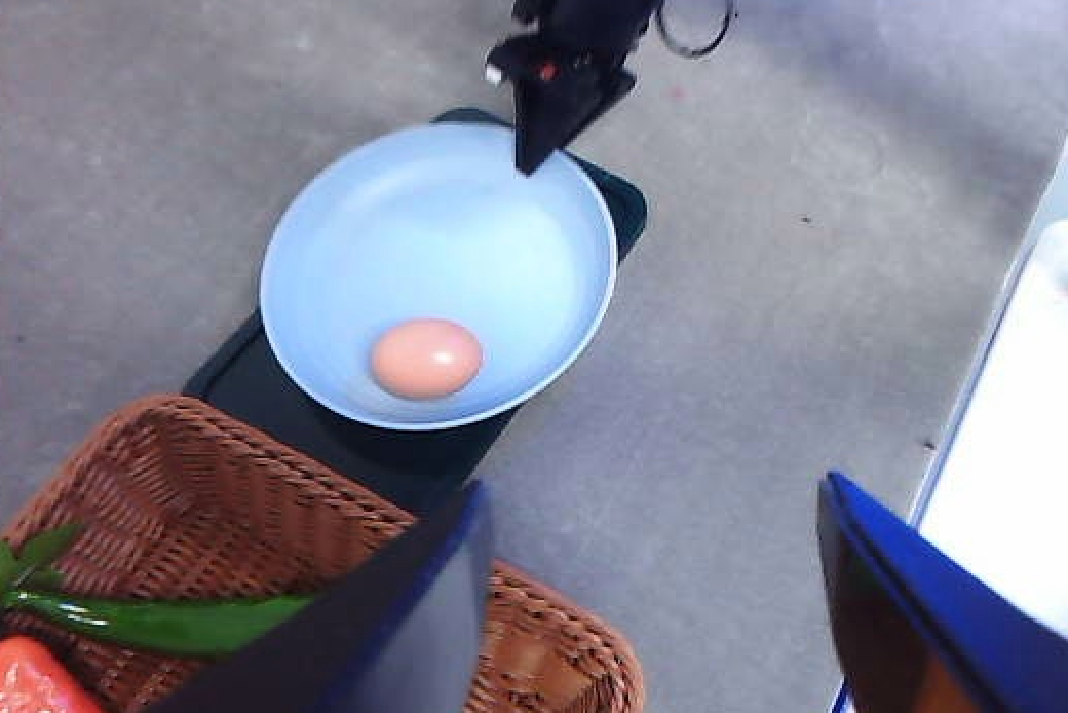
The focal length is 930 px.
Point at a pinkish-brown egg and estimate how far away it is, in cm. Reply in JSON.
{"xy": [426, 356], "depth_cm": 50.3}
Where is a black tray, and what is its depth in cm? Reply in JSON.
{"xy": [629, 208], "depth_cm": 60.6}
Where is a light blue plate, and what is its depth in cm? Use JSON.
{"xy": [438, 227], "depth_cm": 59.2}
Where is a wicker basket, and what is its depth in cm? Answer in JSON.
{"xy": [569, 658], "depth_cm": 41.9}
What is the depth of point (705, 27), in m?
0.702
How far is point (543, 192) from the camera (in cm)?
59.4
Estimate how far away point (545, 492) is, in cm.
50.9
